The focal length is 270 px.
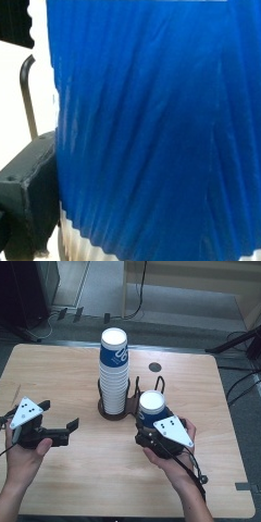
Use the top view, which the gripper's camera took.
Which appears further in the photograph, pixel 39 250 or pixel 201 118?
pixel 39 250

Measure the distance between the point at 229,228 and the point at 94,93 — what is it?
0.04 m

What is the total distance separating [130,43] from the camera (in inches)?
1.71

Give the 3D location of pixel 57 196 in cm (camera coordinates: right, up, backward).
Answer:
(-2.2, -2.0, -8.2)

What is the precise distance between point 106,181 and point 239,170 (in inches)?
1.05

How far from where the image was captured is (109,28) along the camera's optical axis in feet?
0.14

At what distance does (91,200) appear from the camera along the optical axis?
0.06 m

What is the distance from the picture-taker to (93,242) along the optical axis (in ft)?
0.21

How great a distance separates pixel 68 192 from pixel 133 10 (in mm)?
46

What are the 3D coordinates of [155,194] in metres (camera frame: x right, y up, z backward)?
(0.005, -0.012, -0.052)

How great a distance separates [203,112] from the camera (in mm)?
45

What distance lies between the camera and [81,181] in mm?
60

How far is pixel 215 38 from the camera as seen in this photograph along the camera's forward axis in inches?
1.59

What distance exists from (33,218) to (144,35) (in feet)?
0.17

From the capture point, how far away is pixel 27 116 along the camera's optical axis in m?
0.23

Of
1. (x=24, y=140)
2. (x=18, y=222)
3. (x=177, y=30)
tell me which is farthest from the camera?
(x=24, y=140)

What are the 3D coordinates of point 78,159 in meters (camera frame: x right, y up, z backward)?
(-0.011, -0.006, -0.059)

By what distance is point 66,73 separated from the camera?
5.4cm

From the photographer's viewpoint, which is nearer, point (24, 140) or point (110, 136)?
point (110, 136)

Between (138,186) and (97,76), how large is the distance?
2.2 centimetres

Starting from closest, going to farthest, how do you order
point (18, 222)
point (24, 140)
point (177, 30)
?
point (177, 30), point (18, 222), point (24, 140)

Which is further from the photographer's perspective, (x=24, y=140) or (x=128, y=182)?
(x=24, y=140)
